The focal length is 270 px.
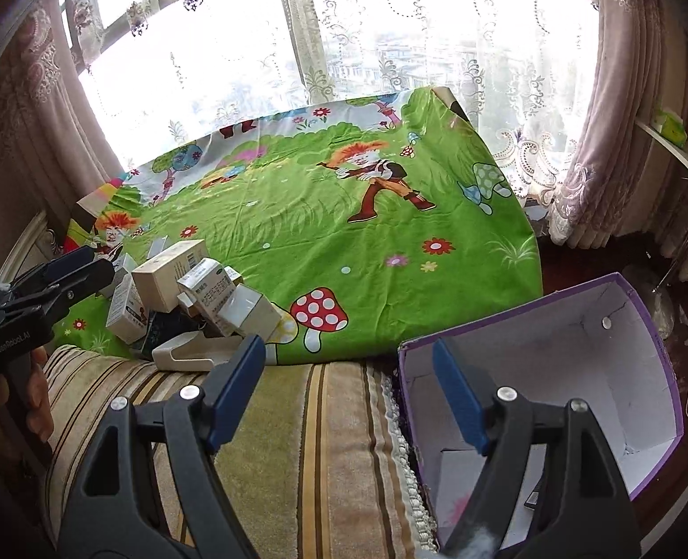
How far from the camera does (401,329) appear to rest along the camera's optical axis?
242 millimetres

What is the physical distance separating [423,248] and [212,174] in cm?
53.2

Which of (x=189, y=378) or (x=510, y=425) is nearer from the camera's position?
(x=510, y=425)

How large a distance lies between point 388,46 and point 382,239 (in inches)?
22.33

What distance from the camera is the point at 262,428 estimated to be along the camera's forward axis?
0.493ft

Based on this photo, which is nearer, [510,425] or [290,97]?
[510,425]

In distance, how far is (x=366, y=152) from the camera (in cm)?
47.6

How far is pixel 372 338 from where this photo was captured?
242mm

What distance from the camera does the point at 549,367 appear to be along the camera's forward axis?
0.263 meters

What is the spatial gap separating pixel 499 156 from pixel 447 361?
963mm

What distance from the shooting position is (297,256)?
1.071 ft

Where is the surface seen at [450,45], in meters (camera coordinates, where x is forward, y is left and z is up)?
(0.471, -0.274, 0.602)

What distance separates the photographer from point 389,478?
0.133 meters

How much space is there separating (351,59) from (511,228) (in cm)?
58.8

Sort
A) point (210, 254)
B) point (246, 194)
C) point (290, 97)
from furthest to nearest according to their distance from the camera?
point (290, 97)
point (246, 194)
point (210, 254)

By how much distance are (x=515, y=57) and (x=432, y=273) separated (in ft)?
2.484

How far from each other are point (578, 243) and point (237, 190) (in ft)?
3.963

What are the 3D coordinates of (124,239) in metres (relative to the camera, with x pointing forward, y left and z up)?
(0.474, 0.506, 0.082)

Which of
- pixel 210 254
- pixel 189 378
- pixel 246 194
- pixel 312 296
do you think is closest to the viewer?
pixel 189 378

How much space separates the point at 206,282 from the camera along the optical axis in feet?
0.745

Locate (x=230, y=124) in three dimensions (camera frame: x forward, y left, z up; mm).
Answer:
(625, 321, 427)

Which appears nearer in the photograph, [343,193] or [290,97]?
[343,193]

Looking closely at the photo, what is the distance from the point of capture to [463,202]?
0.316 meters
